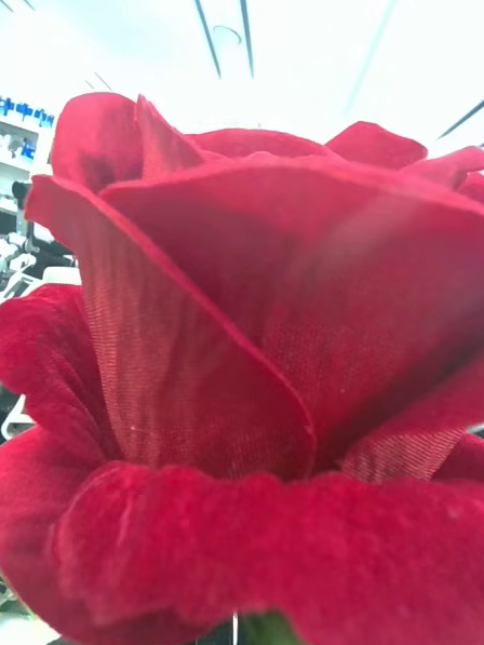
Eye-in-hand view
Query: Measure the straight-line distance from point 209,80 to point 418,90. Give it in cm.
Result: 192.5
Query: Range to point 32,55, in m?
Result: 4.571
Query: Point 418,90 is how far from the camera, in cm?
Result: 328.9
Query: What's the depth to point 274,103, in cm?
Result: 407.2
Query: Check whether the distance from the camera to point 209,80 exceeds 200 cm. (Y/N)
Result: Y
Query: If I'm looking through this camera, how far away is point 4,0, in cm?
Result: 371.7
